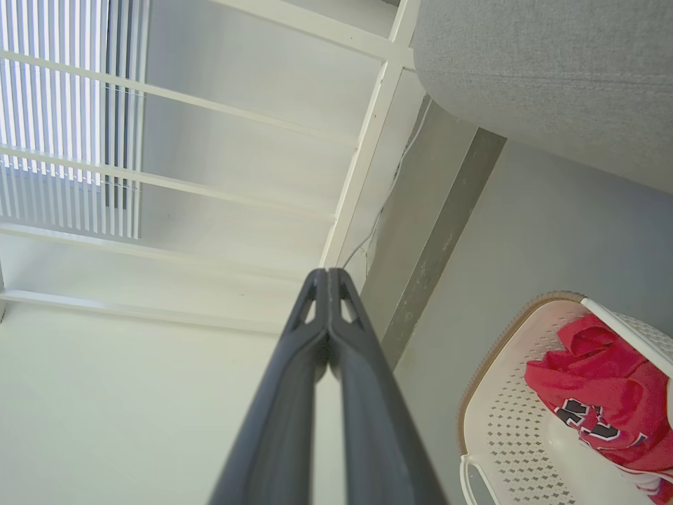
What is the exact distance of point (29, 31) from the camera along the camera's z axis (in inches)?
25.02

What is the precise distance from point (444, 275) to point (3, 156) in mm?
1090

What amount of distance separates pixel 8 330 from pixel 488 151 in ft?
4.12

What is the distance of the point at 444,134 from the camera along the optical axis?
2.648 ft

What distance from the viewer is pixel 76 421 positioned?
2.717 feet

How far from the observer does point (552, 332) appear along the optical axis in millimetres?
422

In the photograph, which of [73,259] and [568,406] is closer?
[568,406]

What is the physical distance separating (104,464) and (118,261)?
53.7cm

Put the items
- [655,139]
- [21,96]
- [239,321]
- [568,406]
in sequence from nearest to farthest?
[655,139] → [568,406] → [21,96] → [239,321]

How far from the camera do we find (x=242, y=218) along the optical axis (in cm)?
107.5

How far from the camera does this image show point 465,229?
779mm

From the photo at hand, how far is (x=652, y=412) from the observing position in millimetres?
320

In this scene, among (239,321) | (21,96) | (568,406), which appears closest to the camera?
(568,406)

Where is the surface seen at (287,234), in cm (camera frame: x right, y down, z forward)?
(-16.0, -5.9, 112.3)

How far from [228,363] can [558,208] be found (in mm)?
894

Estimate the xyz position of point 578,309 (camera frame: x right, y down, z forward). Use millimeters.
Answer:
(272, 64, 395)

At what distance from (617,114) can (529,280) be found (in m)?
0.46

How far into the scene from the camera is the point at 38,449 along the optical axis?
30.78 inches

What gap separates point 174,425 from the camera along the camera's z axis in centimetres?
90.6

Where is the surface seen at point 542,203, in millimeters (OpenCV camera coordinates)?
(351, -83, 596)

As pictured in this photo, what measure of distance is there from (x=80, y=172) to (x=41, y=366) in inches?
20.42

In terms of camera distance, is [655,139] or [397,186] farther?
[397,186]
